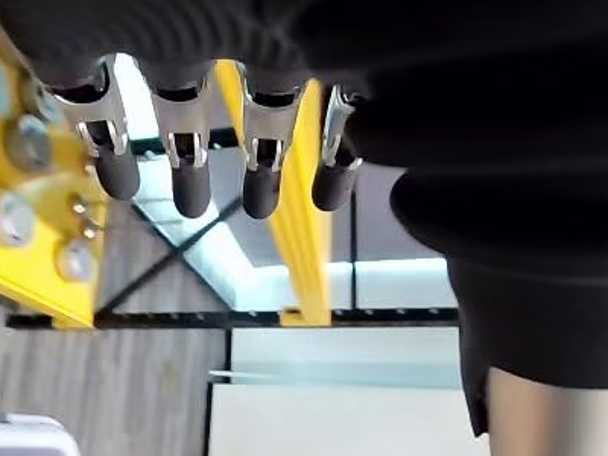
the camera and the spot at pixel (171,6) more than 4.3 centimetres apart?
Yep.
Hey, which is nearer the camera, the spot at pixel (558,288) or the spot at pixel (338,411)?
The spot at pixel (558,288).
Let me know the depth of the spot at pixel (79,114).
~14 centimetres.
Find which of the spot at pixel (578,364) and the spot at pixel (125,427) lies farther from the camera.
The spot at pixel (125,427).
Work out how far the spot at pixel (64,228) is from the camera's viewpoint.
~85 centimetres.
